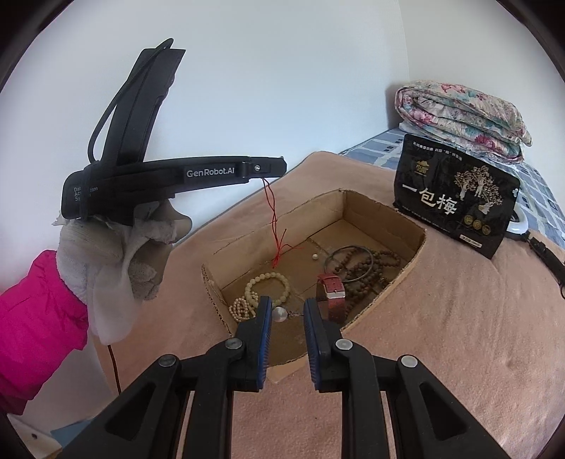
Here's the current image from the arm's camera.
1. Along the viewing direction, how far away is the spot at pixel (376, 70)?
67.0 centimetres.
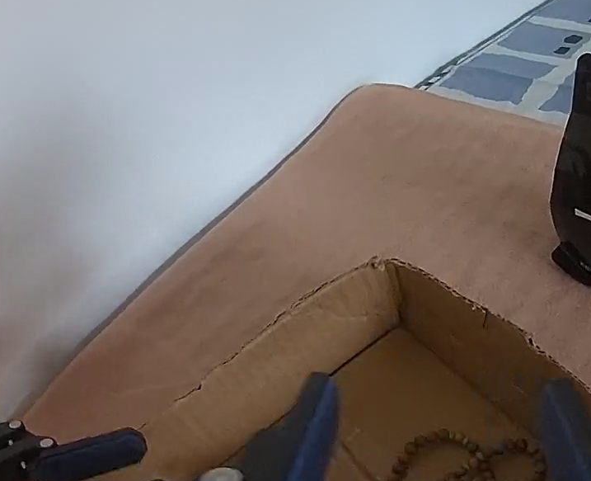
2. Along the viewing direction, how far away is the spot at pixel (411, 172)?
44.6 centimetres.
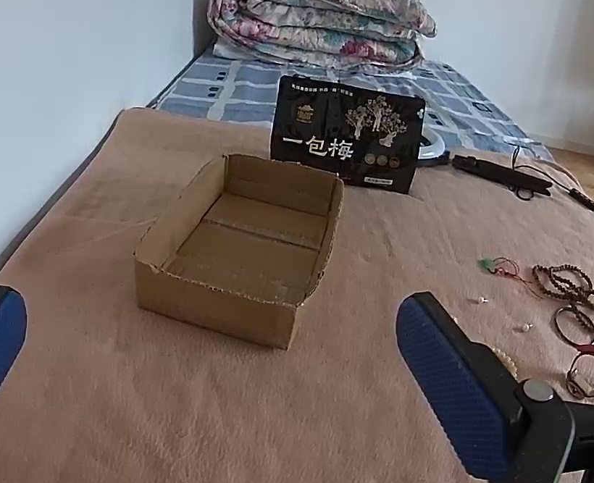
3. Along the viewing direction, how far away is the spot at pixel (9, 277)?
41.2 centimetres.
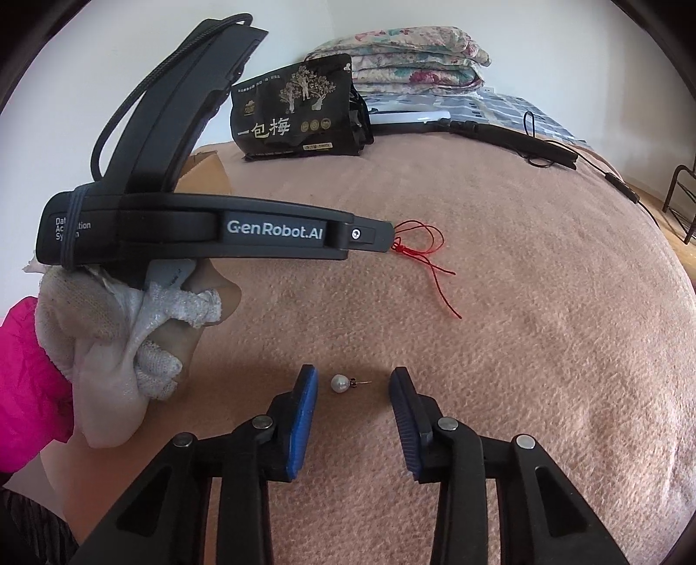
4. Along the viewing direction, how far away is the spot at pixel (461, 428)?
7.2 centimetres.
